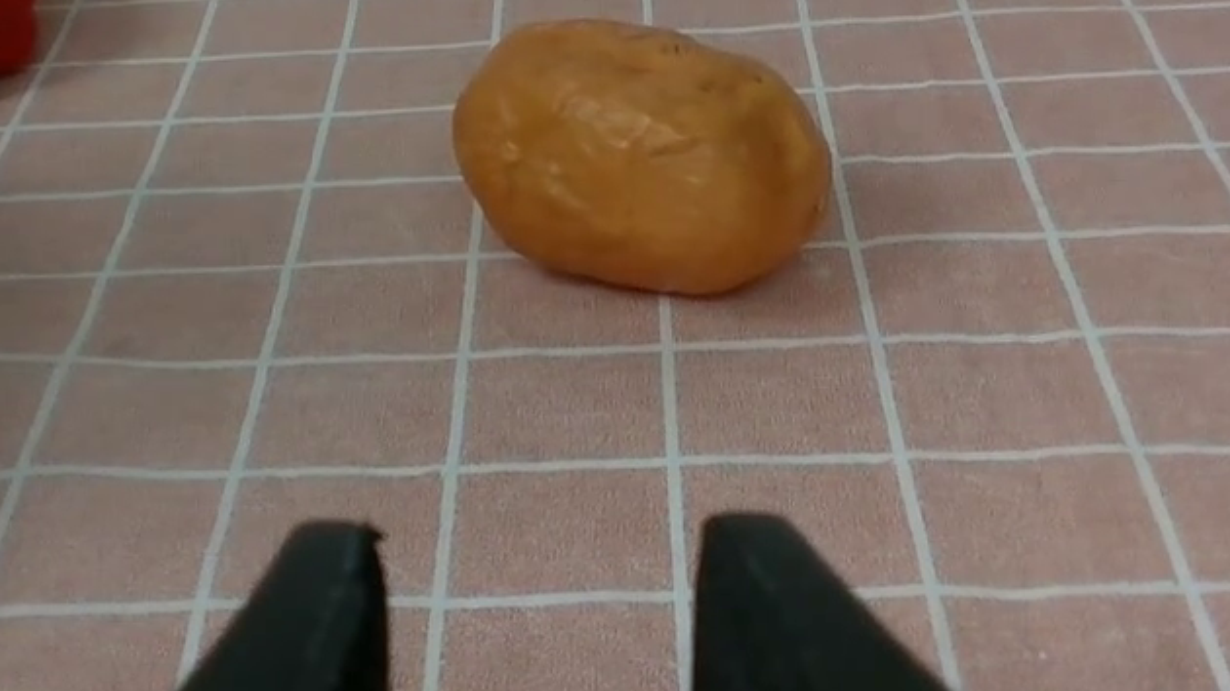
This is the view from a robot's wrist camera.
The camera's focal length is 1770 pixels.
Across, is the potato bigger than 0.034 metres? yep
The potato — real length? about 0.090 metres
